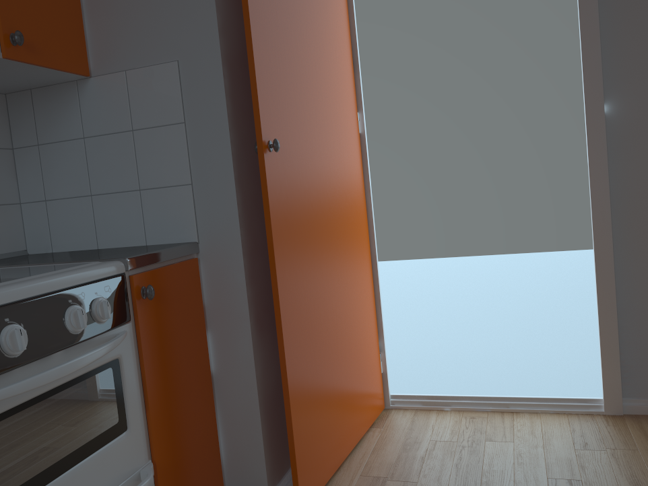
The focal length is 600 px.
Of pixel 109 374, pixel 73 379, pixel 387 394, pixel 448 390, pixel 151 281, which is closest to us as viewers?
pixel 73 379

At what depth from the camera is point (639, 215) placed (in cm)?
229

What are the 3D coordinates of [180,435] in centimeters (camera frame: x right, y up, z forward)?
(-40, -54, 166)

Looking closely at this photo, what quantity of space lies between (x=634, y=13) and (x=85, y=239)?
211cm

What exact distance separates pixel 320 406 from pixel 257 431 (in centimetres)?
25

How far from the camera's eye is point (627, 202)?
7.53 ft

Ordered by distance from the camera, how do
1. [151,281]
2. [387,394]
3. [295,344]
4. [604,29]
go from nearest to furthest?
[151,281]
[295,344]
[604,29]
[387,394]

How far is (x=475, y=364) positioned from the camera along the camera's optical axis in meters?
6.62

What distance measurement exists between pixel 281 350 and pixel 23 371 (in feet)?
2.54

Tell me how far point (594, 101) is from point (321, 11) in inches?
42.2

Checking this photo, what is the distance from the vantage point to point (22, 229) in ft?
6.61

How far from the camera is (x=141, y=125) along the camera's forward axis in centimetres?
183

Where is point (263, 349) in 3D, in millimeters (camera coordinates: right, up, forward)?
(-193, -335, 1883)

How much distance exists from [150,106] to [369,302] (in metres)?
1.20

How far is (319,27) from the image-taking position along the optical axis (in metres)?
2.16

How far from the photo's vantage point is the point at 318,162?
6.84 feet

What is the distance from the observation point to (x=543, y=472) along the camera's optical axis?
197 centimetres

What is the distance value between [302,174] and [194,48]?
0.51m

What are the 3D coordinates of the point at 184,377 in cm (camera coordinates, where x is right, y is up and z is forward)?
(-40, -39, 170)

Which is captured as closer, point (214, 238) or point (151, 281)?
point (151, 281)

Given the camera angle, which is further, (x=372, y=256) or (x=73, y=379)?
(x=372, y=256)

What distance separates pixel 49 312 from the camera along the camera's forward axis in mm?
1208

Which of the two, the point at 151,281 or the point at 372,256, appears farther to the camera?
the point at 372,256
